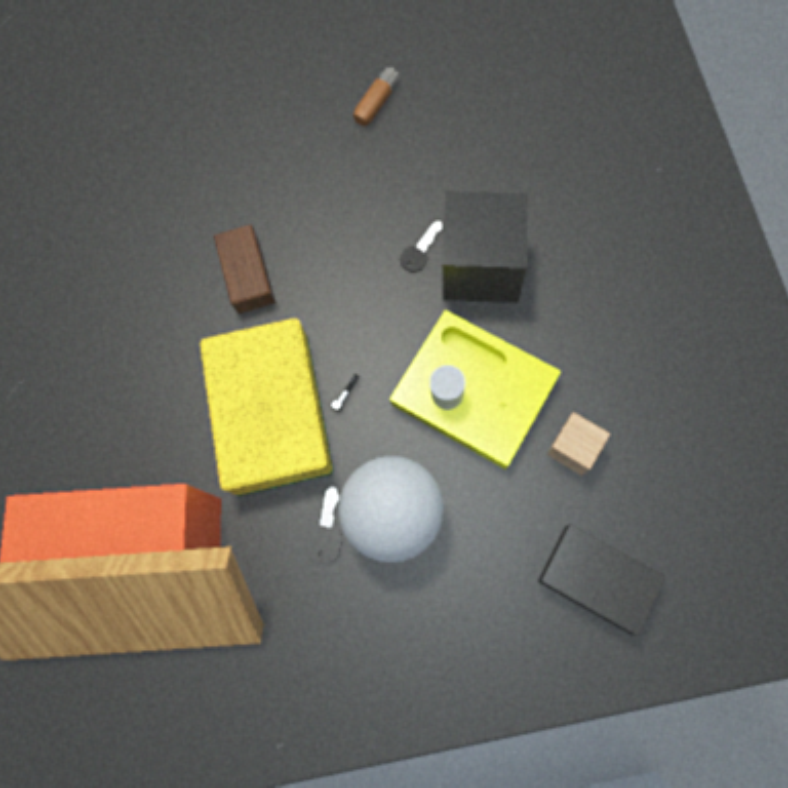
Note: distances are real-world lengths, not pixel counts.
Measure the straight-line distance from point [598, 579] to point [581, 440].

approx. 8.9 cm

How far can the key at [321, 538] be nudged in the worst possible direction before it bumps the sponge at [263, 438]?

approx. 0.9 cm

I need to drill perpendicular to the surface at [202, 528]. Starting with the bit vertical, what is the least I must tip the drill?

approx. 90 deg

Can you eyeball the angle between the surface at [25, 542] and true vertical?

approx. 90 deg

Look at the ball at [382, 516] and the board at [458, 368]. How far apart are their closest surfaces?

approx. 3.4 cm

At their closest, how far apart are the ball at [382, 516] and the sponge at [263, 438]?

approx. 1.9 cm

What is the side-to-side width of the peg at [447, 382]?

approx. 2.4 cm

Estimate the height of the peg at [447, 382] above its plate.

approx. 2.7 cm

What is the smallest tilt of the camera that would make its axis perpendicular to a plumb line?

approx. 73 deg

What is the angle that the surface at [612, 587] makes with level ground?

approx. 0 deg

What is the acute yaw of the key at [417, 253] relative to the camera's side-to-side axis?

approx. 55 deg

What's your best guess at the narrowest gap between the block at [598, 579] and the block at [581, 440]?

approx. 3.7 cm

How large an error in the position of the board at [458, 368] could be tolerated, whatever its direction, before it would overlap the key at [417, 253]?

approx. 4.4 cm

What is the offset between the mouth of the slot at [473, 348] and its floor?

approx. 1.4 cm

